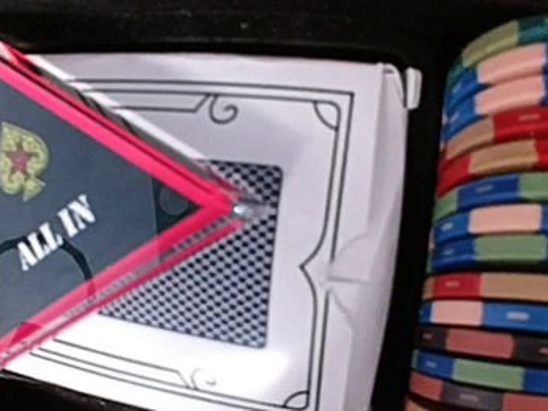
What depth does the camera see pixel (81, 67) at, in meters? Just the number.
0.086
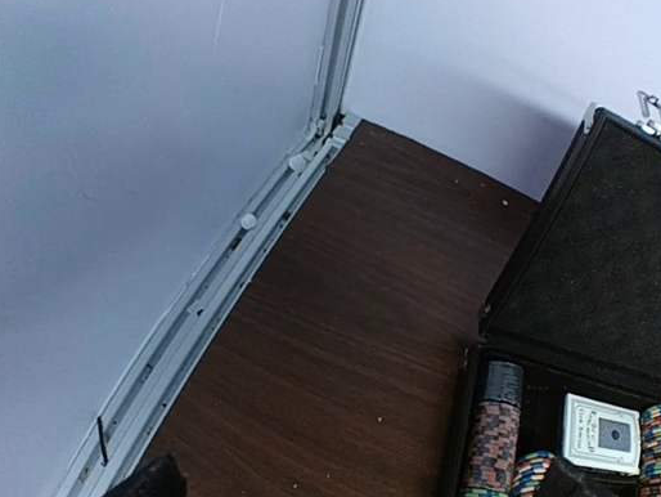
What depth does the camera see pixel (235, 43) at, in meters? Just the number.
0.286
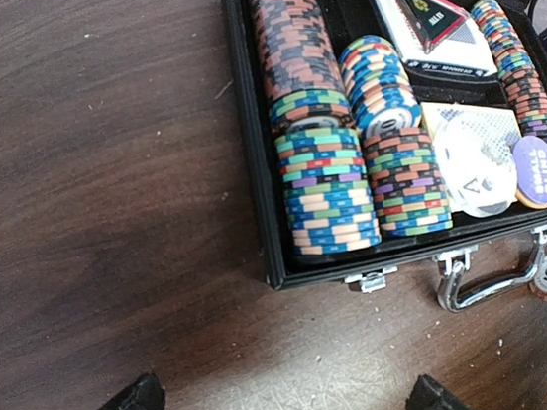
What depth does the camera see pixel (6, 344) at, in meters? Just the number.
0.127
